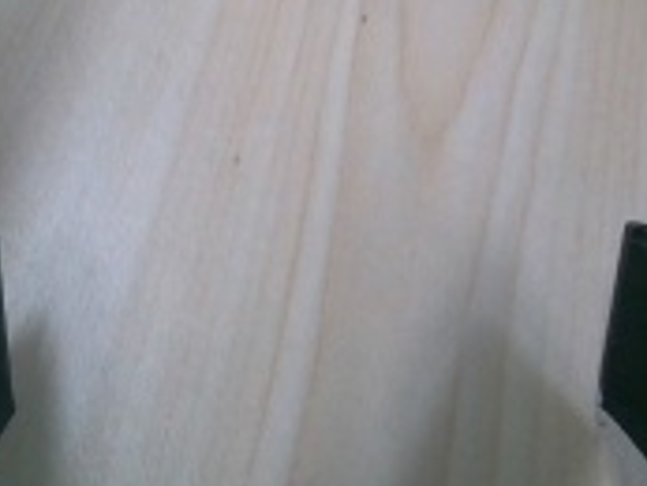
How far back from the lens is point column 147, row 383? In this image, the depth of point column 147, row 383 is roughly 0.106 metres.
what is distance between point column 117, row 214 and point column 387, row 87 Point column 117, row 214 and point column 387, row 87 sit about 0.048 metres from each other.
Say how far point column 424, row 282 is from point column 488, row 472. The estimated distance from point column 488, row 472 to point column 424, row 282 is 0.027 metres.
Can you measure point column 529, row 211 to point column 147, row 383? A string stretched from point column 529, row 211 to point column 147, row 383 would measure 0.062 metres.
